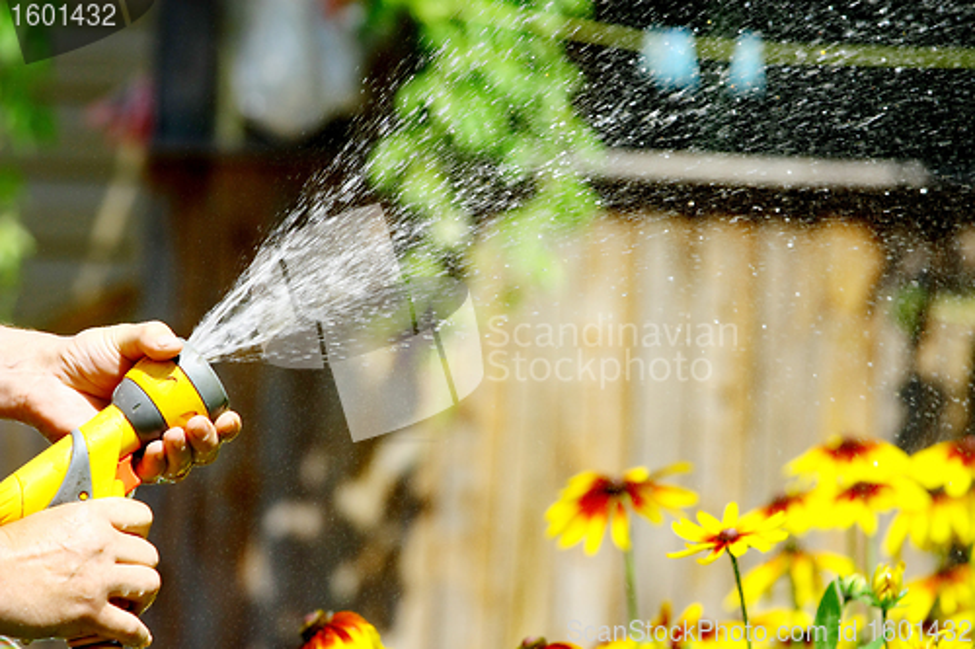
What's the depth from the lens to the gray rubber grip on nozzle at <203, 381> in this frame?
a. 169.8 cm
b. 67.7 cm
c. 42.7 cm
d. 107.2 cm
b
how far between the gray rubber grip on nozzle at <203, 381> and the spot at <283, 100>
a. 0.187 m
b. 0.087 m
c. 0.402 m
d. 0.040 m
c
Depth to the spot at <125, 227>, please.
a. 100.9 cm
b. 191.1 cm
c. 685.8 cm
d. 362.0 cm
a
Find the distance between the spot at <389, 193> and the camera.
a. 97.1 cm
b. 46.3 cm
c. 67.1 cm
a
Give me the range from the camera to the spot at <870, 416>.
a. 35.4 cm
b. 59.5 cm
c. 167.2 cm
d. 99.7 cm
d
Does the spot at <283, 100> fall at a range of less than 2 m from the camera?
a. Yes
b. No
a
